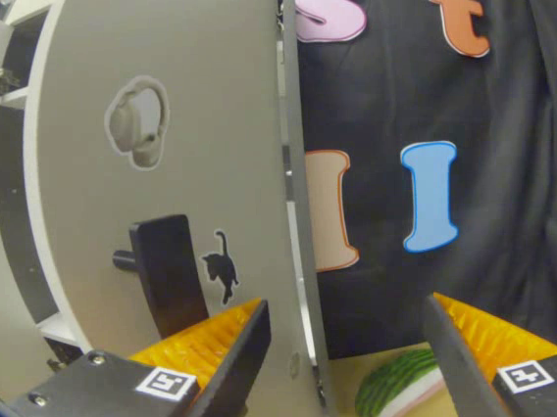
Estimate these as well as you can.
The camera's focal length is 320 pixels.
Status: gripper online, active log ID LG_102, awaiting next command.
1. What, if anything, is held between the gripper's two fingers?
The gripper is holding nothing; its fingers are open and apart.
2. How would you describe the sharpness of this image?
The image looks somewhat soft and slightly hazy, though the main shapes are still clear.
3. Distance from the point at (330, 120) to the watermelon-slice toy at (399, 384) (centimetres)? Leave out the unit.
66.7
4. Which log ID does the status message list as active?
The active log ID is LG_102.
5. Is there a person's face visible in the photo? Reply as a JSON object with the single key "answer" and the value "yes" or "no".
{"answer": "no"}
